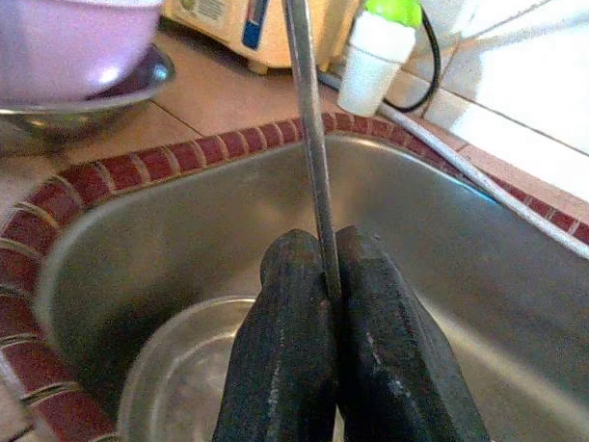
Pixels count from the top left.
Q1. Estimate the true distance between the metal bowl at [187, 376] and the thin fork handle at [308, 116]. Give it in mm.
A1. I get 230 mm.

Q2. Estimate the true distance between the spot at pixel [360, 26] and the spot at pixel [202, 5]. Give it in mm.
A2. I get 137 mm.

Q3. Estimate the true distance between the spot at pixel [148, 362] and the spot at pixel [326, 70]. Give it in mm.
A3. I get 329 mm.

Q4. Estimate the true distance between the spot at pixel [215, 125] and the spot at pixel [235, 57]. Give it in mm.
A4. I get 163 mm.

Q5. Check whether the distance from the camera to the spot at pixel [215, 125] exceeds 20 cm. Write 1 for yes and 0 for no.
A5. 1

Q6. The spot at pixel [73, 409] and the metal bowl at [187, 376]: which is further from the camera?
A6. I think the metal bowl at [187, 376].

